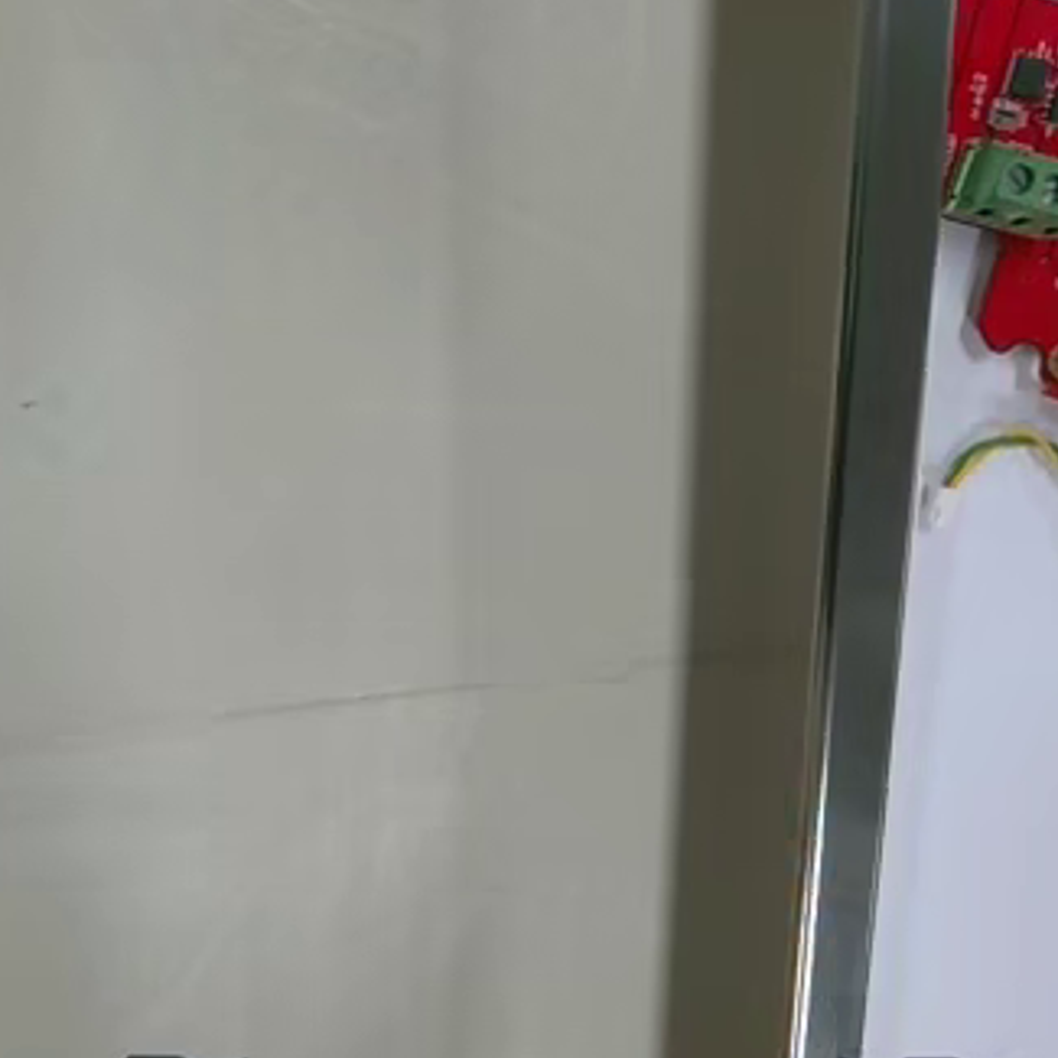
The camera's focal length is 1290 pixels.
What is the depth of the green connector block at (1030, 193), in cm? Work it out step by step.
Actual size: about 1.1 cm
Edges: (1020, 232), (1041, 154)
Size in the image = sqrt((1041 - 1020)^2 + (232 - 154)^2) = 81 px
Distance from the camera = focal length * actual size / size in the image = 1290 * 1.1 / 81 = 17.5 cm
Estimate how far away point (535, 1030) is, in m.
0.20
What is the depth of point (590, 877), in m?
0.19
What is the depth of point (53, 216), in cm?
14.6
